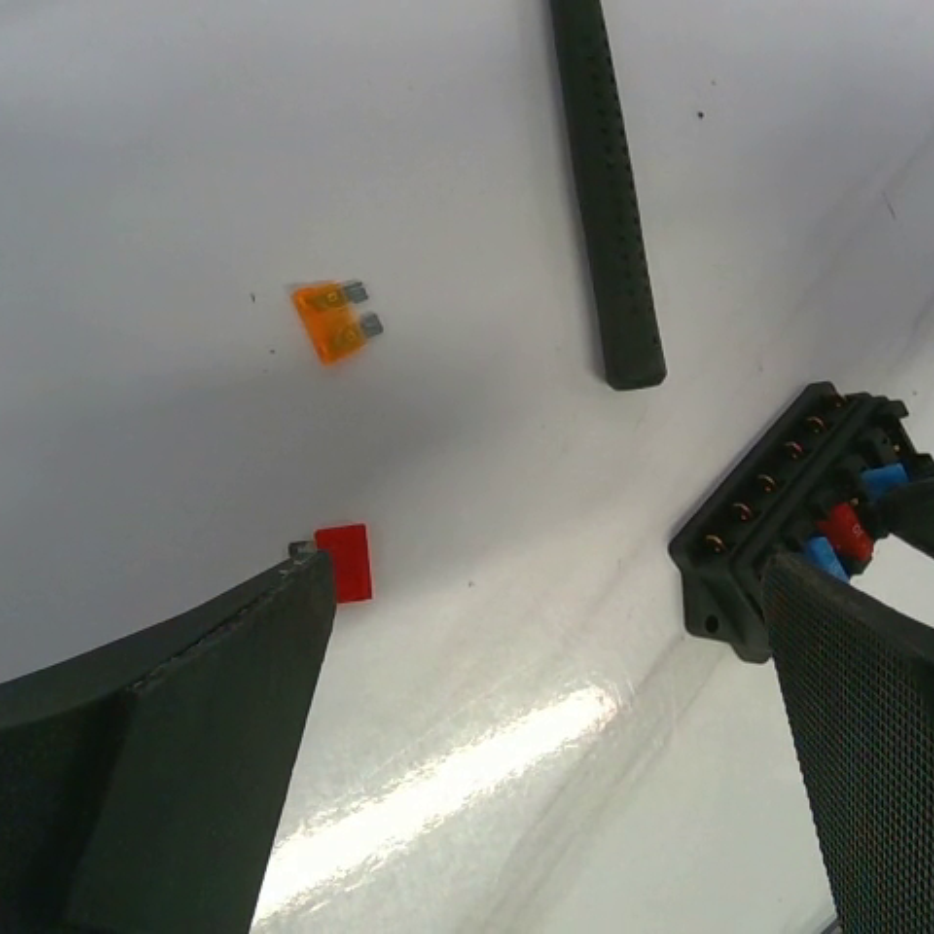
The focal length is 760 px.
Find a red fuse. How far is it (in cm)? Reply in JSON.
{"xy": [843, 526], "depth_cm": 23.4}
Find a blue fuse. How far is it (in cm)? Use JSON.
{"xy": [882, 481], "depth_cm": 23.8}
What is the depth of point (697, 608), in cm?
24.1
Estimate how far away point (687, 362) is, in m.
0.252
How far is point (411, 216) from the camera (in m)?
0.205
